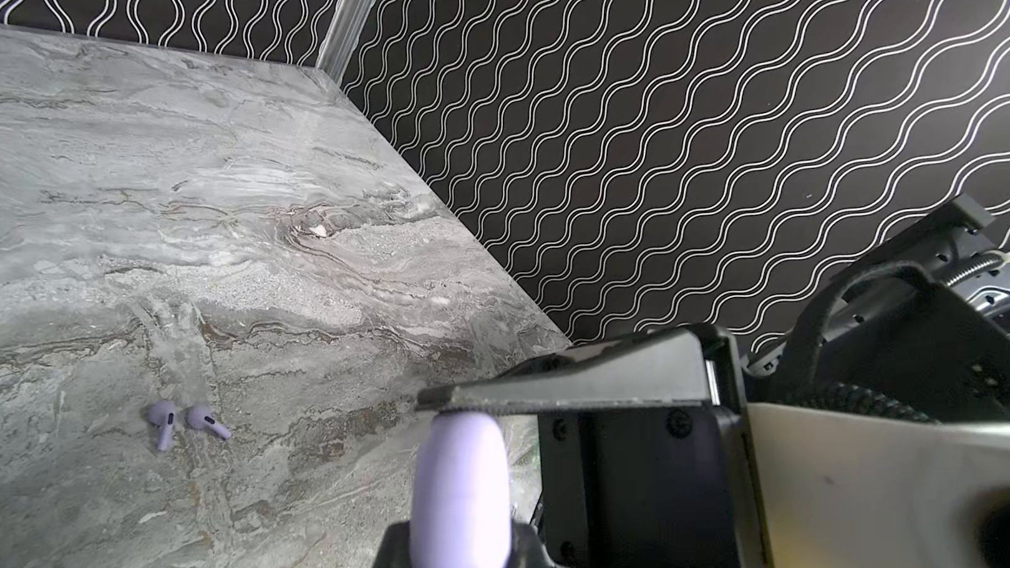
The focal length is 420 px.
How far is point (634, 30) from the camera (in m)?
0.592
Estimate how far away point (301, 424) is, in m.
0.363
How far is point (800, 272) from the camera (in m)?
0.590
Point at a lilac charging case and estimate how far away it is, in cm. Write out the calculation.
Location: (460, 480)
Edges: (409, 543), (511, 543)
Apparent span = 511 - 409 = 102 px
Real span ~ 1.9 cm
Distance from the camera = focal length * real span / apparent span = 420 * 1.9 / 102 = 7.8 cm
